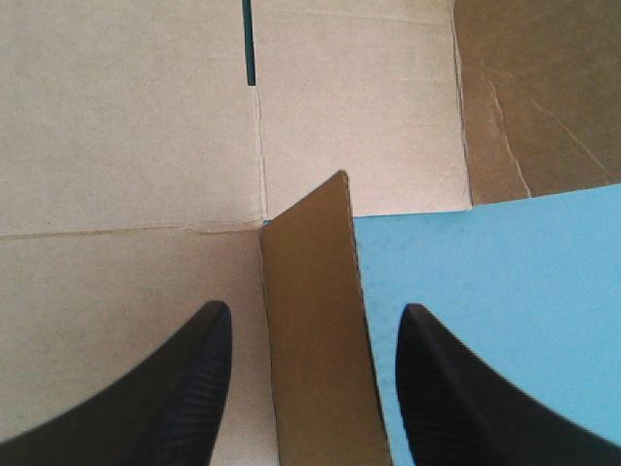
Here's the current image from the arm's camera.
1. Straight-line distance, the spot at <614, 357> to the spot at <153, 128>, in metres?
0.249
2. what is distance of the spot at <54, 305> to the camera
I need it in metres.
0.185
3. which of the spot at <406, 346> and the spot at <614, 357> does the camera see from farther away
spot at <614, 357>
